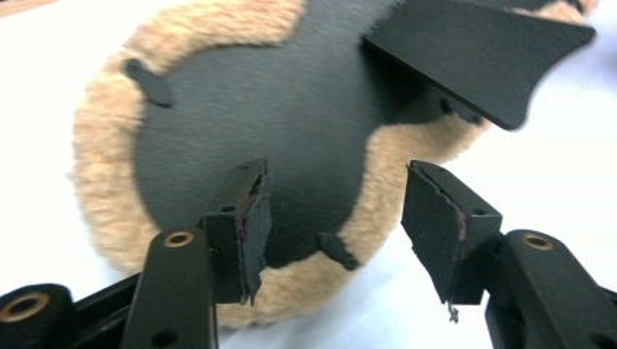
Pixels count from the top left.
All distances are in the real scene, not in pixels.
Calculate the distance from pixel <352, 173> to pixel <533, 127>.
5 in
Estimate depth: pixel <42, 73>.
9 in
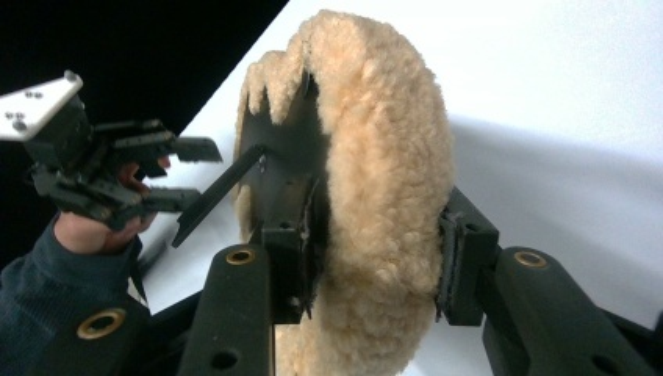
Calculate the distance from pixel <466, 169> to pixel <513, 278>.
6 in
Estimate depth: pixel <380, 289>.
3 in
